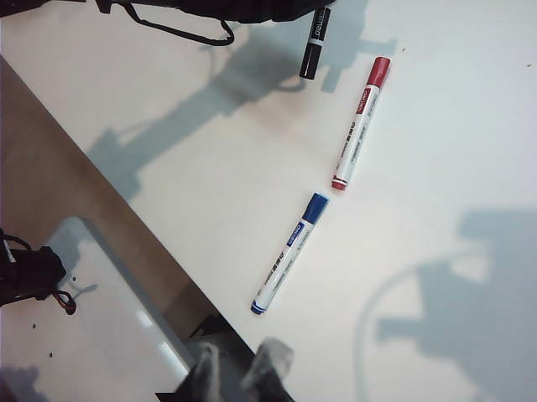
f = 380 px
Query: Is the gap between the gripper fingertips and the black-ended marker at (320, 24) at most 76 centimetres, measured in a straight line?
Result: Yes.
Query: Say right or left: where is the blue marker at (317, 203) relative to the gripper jaws in the photo?
Result: Right.
Query: Compared to the blue marker at (317, 203), which way vertically is the red-ended white marker at (367, 100) in the image, down or up?
Result: Up.
Query: In the frame, is the red-ended white marker at (367, 100) left or right of the gripper jaws?
Result: Right.
Query: Would the fingertips end up short of the blue marker at (317, 203) if the gripper moved forward exactly 20 centimetres?
Result: Yes.
